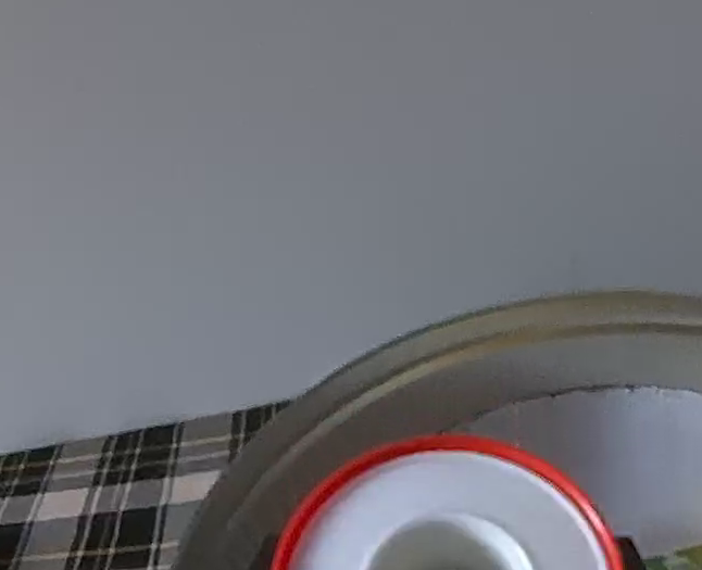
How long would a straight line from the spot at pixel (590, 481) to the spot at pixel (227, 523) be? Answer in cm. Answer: ~14 centimetres
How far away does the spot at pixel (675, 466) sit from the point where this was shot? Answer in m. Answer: ~0.23 metres
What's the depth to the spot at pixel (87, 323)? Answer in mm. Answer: ~306 millimetres
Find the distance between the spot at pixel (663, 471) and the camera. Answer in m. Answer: ~0.22 metres
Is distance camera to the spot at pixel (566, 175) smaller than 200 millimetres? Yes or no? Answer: no
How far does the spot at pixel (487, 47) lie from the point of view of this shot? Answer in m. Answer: ~0.28 metres
